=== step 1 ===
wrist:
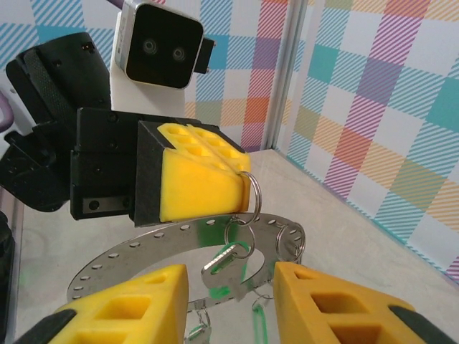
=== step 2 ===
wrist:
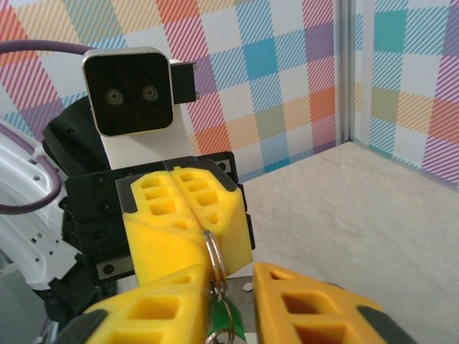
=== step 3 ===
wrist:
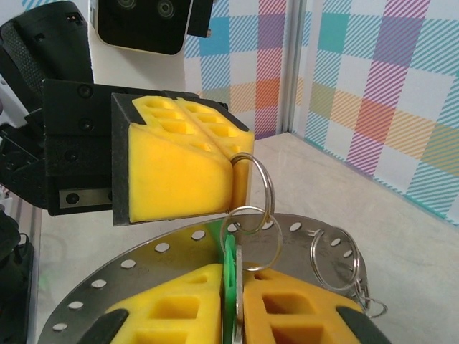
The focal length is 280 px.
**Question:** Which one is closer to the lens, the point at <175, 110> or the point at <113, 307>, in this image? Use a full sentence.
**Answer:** In the comparison between the point at <175, 110> and the point at <113, 307>, the closer to the camera is the point at <113, 307>.

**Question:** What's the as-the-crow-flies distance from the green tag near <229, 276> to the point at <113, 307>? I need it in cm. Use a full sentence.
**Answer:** Measured in 3D, the distance from the green tag near <229, 276> to the point at <113, 307> is 3 centimetres.

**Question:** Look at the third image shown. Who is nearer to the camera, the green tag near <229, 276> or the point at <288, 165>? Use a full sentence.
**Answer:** Of the green tag near <229, 276> and the point at <288, 165>, nearest the camera position is the green tag near <229, 276>.

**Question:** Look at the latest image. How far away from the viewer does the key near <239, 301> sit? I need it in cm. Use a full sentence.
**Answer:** The distance from the camera to the key near <239, 301> is 7 centimetres.

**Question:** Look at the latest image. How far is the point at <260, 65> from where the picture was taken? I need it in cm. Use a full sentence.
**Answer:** The point at <260, 65> lies at roughly 82 centimetres from the camera.

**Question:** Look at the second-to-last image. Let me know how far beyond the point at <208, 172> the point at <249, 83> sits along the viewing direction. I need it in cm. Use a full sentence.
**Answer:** Measured from the camera, the point at <249, 83> sits behind the point at <208, 172> by 59 centimetres.

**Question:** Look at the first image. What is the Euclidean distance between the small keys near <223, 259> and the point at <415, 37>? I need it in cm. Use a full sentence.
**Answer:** The distance separating the small keys near <223, 259> and the point at <415, 37> is roughly 66 centimetres.

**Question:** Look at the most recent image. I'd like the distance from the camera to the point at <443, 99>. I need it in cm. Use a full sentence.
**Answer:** The distance from the camera to the point at <443, 99> is 53 centimetres.

